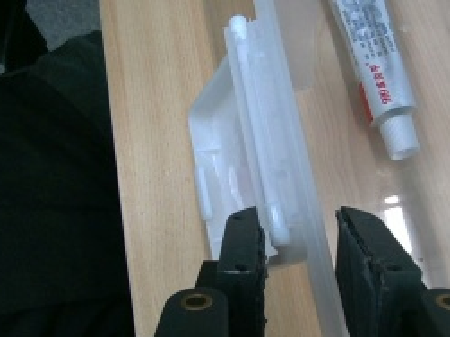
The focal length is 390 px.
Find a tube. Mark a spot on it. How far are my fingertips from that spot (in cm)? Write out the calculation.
Where the fingertips would meet: pixel (297, 237), depth ≈ 11.2 cm
Tube: pixel (363, 20), depth ≈ 18.7 cm
Ahead = object depth − fingertip depth = 18.7 − 11.2 = 7.5 cm
Right of the fingertips ≈ 3.8 cm
Down from the fingertips ≈ -10.0 cm
Total distance = √(ahead² + right² + down²) = √(7.5² + 3.8² + (-10.0)²) = 13.1 cm
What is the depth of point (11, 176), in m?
0.215
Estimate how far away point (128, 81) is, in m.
0.215
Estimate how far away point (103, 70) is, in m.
0.326
